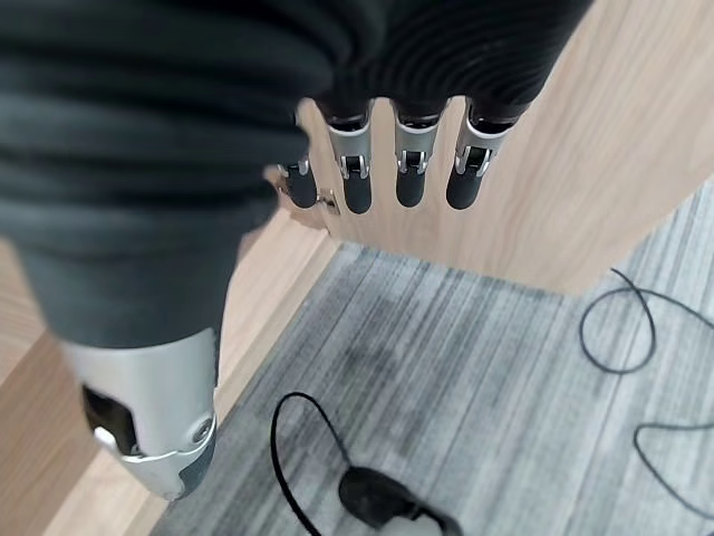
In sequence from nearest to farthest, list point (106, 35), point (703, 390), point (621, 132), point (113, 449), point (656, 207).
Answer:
point (106, 35), point (113, 449), point (621, 132), point (656, 207), point (703, 390)

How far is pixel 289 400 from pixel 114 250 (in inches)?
23.71

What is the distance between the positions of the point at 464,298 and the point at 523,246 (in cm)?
16.6

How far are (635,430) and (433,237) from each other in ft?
1.331

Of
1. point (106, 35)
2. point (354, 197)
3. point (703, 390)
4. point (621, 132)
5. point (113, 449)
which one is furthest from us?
point (703, 390)

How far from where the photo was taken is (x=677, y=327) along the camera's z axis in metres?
0.554

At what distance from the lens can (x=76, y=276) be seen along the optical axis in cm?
4.3

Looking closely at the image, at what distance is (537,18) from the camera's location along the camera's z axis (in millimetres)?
62

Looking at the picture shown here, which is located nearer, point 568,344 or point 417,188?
point 417,188

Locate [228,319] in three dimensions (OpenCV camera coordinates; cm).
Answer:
(-19.5, 6.1, 61.4)

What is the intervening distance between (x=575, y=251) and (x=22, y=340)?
0.883 m

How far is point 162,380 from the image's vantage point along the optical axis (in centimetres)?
5.6

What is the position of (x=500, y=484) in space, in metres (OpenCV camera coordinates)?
(0.233, 0.288, 0.509)

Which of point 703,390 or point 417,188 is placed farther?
point 703,390

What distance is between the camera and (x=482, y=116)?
11.0 centimetres

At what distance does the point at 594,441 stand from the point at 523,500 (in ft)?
0.445

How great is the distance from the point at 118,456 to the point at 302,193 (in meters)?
0.120

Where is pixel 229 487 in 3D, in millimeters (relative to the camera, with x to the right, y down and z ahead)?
(-178, 326, 568)

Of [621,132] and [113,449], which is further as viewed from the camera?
[621,132]

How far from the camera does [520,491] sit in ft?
1.645

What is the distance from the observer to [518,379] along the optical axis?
0.561 metres

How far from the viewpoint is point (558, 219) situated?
41.1 centimetres

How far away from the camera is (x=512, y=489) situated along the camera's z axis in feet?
1.652
